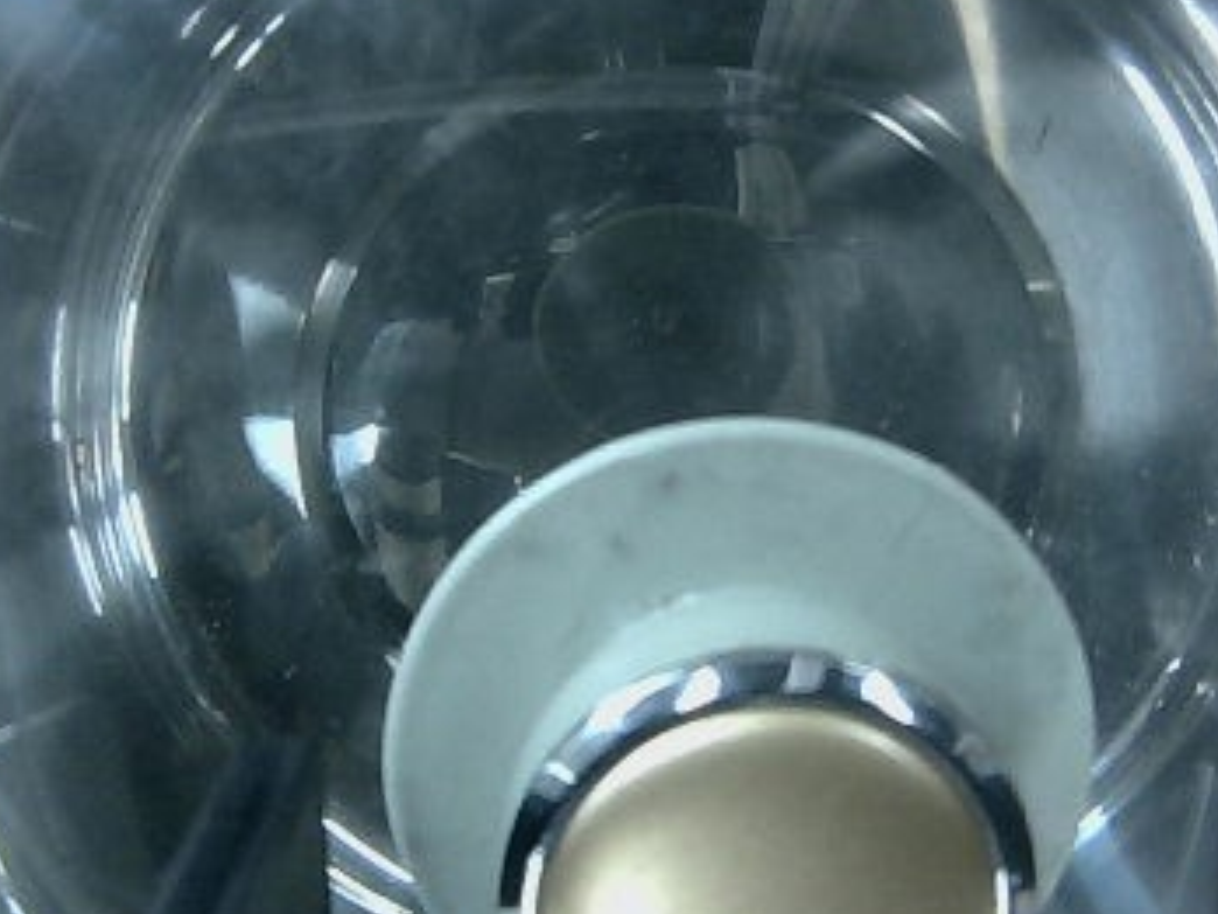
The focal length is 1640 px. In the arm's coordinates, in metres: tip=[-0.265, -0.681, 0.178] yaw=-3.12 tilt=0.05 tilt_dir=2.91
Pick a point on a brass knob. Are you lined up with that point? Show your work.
Brass knob: pixel (789, 908)
Where the gripper would land: (773, 794)
Error right in the image ≈ 0.000 m
Error up in the image ≈ 0.001 m
Image right, in the arm's axes = (cos(yaw), sin(yaw)) = (cos(-3.12), sin(-3.12)) = (-1.000, -0.022)
Image up, in the arm's axes = (-sin(yaw), cos(yaw)) = (0.022, -1.000)
Move = error right · image right + error up · image up = 0.000 · (-1.000, -0.022) + 0.001 · (0.022, -1.000) = (0.000, -0.001) m
Target = tip + move = (-0.265, -0.681) + (0.000, -0.001) = (-0.265, -0.682) m
Length of the move = √(0.000² + (-0.001)²) = 0.001 m
Lined up (within 0.02 m)? 0.001 < 0.02, so yes
